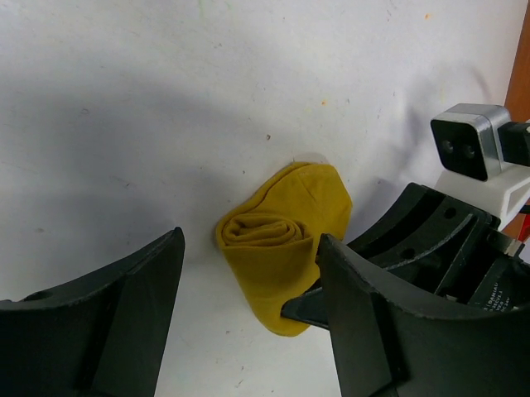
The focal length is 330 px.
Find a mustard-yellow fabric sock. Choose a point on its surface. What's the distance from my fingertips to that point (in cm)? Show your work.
Where the fingertips would meet: pixel (250, 239), depth ≈ 14.9 cm
Mustard-yellow fabric sock: pixel (269, 236), depth ≈ 16.9 cm
Forward = object depth − fingertip depth = 16.9 − 14.9 = 2.0 cm
Right of the fingertips ≈ 0.9 cm
Down from the fingertips ≈ 0.1 cm
Straight-line distance = √(forward² + right² + down²) = √(2.0² + 0.9² + 0.1²) = 2.2 cm
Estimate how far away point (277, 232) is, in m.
0.170
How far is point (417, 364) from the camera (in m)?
0.058
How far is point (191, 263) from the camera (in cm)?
17.2
